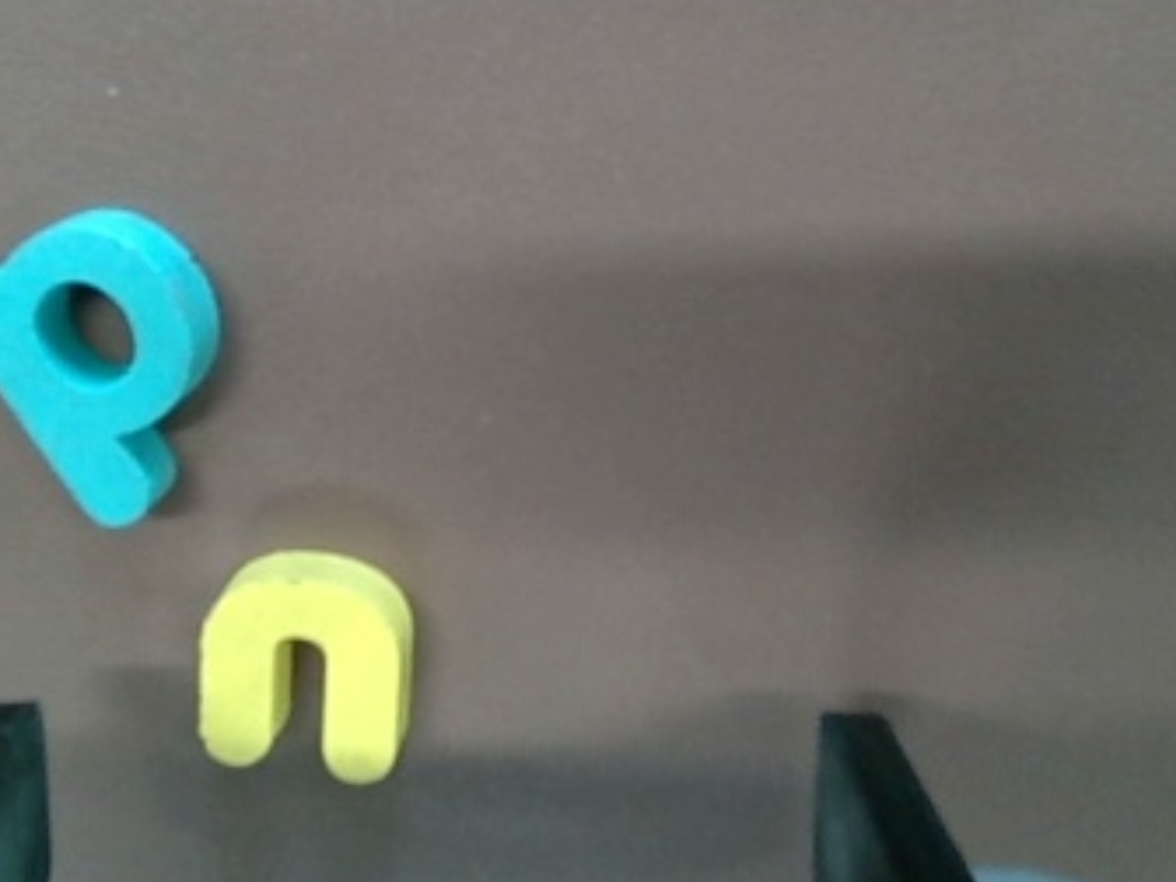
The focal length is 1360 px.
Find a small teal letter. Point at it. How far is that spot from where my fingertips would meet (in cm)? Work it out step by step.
Where the fingertips would meet: at (444, 747), depth ~ 16.4 cm
Small teal letter: at (85, 407), depth ~ 14.6 cm
Forward = object depth - fingertip depth = 14.6 - 16.4 = -1.8 cm
Right of the fingertips ~ -3.8 cm
Down from the fingertips ~ -4.3 cm
Distance = sqrt(forward**2 + right**2 + down**2) = sqrt((-1.8)**2 + (-3.8)**2 + (-4.3)**2) = 6.0 cm
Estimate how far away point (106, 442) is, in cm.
14.7
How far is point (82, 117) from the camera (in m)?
0.149
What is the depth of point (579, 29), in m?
0.140
